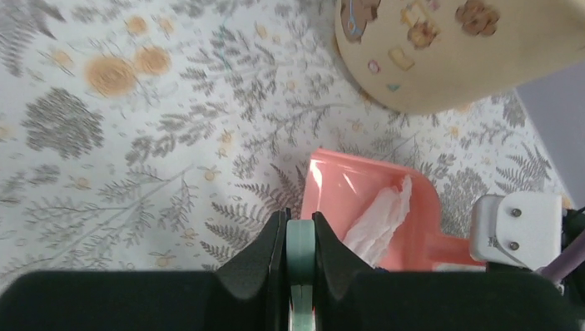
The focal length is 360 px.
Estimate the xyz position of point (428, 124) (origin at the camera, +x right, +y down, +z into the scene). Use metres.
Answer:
(0.177, -0.054, 0.459)

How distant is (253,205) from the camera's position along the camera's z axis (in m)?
0.36

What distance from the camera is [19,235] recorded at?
28.8 cm

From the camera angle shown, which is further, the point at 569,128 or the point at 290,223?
the point at 569,128

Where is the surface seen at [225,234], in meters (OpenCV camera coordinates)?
(-0.064, 0.066, 0.344)

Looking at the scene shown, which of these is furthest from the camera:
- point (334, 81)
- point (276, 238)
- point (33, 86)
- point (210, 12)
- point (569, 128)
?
point (569, 128)

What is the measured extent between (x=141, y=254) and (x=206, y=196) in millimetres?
75

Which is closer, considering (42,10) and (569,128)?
(42,10)

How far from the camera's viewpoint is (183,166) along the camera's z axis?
1.122 feet

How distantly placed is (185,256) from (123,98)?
156 millimetres

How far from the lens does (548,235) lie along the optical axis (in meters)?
0.20

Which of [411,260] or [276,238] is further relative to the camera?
[411,260]

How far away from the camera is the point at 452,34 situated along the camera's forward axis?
11.23 inches

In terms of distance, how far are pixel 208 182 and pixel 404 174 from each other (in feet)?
0.62

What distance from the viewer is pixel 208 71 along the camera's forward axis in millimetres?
368

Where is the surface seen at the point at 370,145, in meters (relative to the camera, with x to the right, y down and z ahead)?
(0.093, -0.023, 0.421)

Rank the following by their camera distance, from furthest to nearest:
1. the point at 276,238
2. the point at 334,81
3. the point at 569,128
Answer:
1. the point at 569,128
2. the point at 334,81
3. the point at 276,238

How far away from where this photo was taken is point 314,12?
0.43 metres

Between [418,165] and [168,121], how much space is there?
0.966ft

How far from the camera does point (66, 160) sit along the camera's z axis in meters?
0.31

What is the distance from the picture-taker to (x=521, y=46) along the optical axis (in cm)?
26.3

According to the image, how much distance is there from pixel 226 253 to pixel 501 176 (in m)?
0.39

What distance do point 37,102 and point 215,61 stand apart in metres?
0.16
